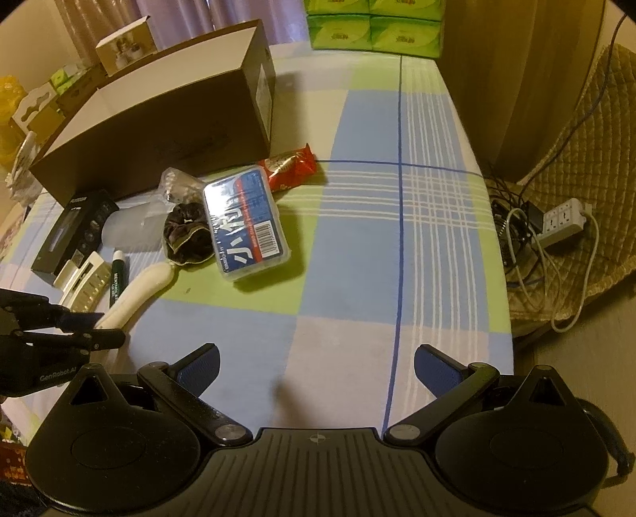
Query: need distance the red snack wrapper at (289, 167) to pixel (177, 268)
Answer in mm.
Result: 146
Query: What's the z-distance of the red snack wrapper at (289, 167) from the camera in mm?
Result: 277
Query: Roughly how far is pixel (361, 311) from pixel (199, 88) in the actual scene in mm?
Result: 250
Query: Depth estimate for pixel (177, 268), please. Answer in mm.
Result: 261
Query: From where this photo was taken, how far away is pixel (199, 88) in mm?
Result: 225
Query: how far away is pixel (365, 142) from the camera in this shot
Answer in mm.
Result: 314
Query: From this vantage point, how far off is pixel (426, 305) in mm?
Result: 214
